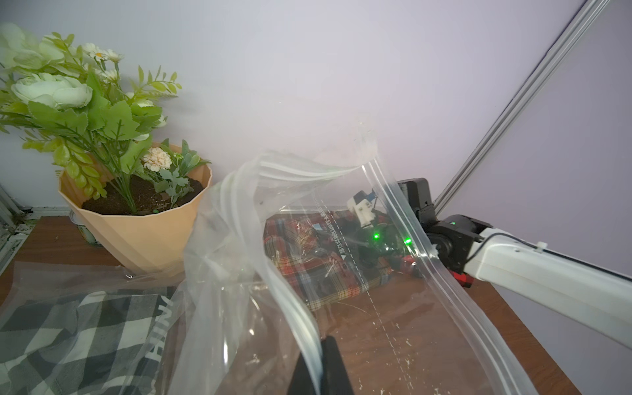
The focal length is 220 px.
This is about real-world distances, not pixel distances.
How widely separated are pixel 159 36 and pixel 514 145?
2.749ft

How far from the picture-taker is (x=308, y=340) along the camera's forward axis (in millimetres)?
80

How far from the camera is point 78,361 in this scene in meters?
0.32

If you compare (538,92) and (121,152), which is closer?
(121,152)

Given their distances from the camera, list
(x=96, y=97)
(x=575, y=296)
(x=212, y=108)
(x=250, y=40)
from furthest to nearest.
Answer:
(x=212, y=108) > (x=250, y=40) > (x=96, y=97) > (x=575, y=296)

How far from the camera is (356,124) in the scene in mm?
527

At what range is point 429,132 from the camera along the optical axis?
60.2cm

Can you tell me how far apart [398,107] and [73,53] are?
55.1 centimetres

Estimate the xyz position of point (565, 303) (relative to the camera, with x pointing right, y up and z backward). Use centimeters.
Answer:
(24.3, -8.6, -21.5)

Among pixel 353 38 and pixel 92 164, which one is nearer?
pixel 92 164

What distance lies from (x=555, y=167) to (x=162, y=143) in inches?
34.41

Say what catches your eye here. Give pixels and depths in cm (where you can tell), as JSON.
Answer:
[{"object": "zip-seal strip", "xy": [407, 218]}, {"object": "flowerpot", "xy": [143, 235], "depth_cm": 33.2}, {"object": "black-and-white check cloth", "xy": [68, 328], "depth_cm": 34.2}]

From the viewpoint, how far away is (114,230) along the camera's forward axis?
0.31 m

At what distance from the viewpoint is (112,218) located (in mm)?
296

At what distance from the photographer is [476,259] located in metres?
0.27

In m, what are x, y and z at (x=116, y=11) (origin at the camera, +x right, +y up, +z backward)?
(-0.277, 0.258, -0.307)

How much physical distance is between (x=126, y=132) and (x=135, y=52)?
5.56 inches

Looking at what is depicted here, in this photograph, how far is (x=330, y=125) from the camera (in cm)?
51.2
